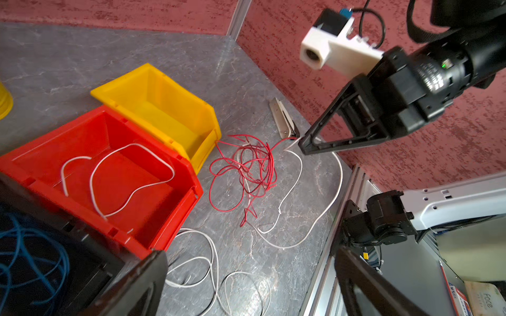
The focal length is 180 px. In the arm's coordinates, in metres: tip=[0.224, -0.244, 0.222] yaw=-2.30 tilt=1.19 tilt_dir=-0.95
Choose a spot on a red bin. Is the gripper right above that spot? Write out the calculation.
Red bin: pixel (145, 227)
Going straight down, the gripper lands at: (177, 287)
Error right in the image ≈ -0.062 m
Error up in the image ≈ 0.067 m
Image right, in the arm's axes = (cos(yaw), sin(yaw)) = (cos(-2.30), sin(-2.30)) = (-0.666, -0.746)
Image up, in the arm's axes = (-sin(yaw), cos(yaw)) = (0.746, -0.666)
Move = error right * image right + error up * image up = -0.062 * (-0.666, -0.746) + 0.067 * (0.746, -0.666) = (0.091, 0.002) m
Goal = tip + move = (0.224, -0.244) + (0.091, 0.002) = (0.315, -0.242) m
Distance to move = sqrt(0.091^2 + 0.002^2) = 0.091 m
Lined up (within 0.02 m)? 0.091 >= 0.02, so no
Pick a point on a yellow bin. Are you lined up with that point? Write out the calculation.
Yellow bin: pixel (146, 97)
Going straight down, the gripper lands at: (177, 287)
Error right in the image ≈ -0.137 m
Error up in the image ≈ 0.299 m
Image right, in the arm's axes = (cos(yaw), sin(yaw)) = (cos(-2.30), sin(-2.30)) = (-0.666, -0.746)
Image up, in the arm's axes = (-sin(yaw), cos(yaw)) = (0.746, -0.666)
Move = error right * image right + error up * image up = -0.137 * (-0.666, -0.746) + 0.299 * (0.746, -0.666) = (0.314, -0.097) m
Goal = tip + move = (0.224, -0.244) + (0.314, -0.097) = (0.538, -0.341) m
Distance to move = sqrt(0.314^2 + (-0.097)^2) = 0.329 m
Lined up (within 0.02 m)? 0.329 >= 0.02, so no
